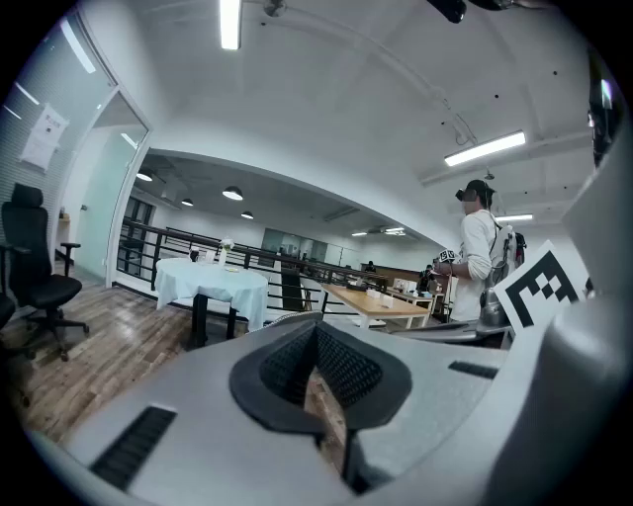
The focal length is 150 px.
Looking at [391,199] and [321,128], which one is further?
[391,199]

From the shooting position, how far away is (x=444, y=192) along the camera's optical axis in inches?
130.69

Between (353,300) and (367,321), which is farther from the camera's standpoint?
(353,300)

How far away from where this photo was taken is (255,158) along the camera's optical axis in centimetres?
188.5

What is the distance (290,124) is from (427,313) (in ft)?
11.032

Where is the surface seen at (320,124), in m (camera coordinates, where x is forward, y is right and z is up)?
(2.224, 0.119, 2.309)

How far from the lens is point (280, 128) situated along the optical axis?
6.553 feet

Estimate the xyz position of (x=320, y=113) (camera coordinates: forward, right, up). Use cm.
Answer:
(218.1, 12.2, 256.4)

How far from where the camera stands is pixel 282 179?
7.035 ft

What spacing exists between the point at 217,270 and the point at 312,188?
1.804 meters

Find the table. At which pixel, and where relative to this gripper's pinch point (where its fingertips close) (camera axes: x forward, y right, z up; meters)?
(213, 280), offset (0.840, -0.742, -0.161)

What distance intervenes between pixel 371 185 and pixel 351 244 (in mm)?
4346

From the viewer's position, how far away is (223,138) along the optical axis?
1700 mm

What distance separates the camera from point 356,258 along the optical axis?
22.474 ft

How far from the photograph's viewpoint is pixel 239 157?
180.3cm

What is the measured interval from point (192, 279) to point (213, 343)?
0.864 metres

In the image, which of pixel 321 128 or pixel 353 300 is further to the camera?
pixel 321 128

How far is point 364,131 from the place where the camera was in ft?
8.135
